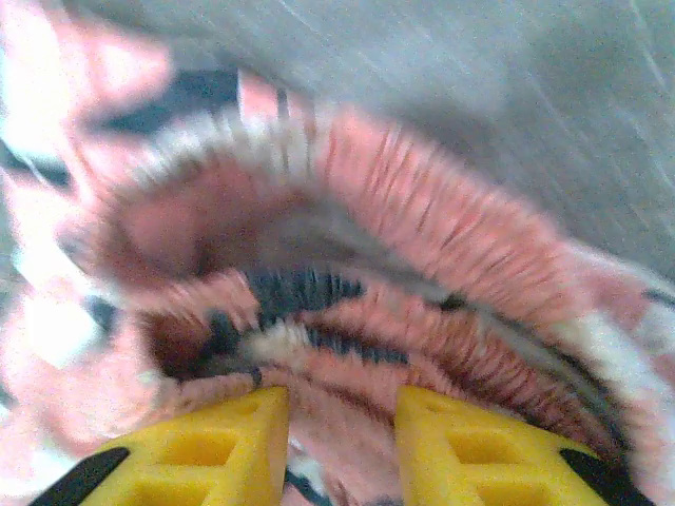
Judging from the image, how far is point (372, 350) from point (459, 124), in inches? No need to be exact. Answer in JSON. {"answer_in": 2}
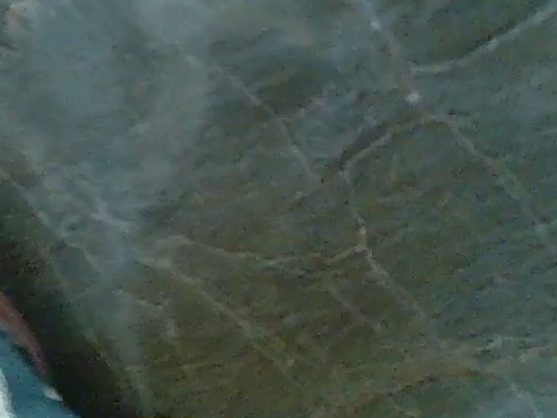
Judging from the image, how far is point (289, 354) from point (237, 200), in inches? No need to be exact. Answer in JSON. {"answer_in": 1}
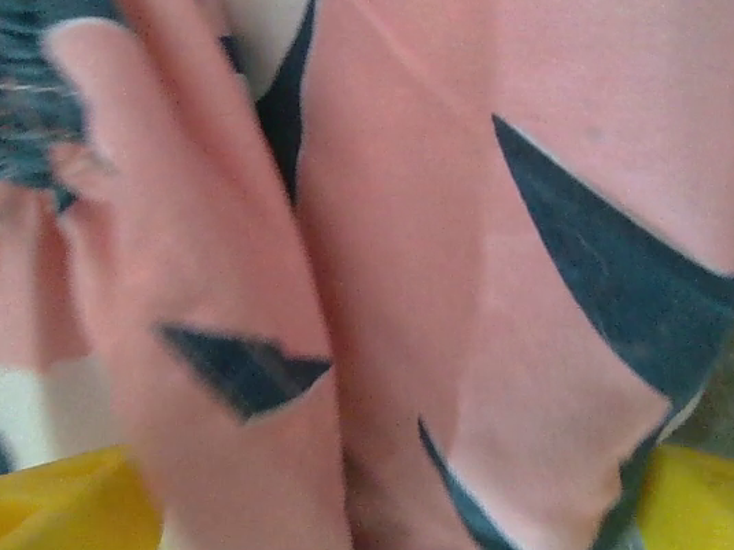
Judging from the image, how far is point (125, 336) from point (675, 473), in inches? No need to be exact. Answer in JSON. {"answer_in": 3}
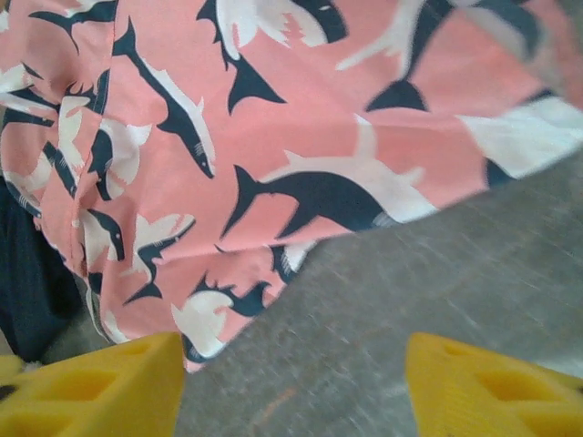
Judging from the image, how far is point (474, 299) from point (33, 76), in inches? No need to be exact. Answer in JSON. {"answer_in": 16}
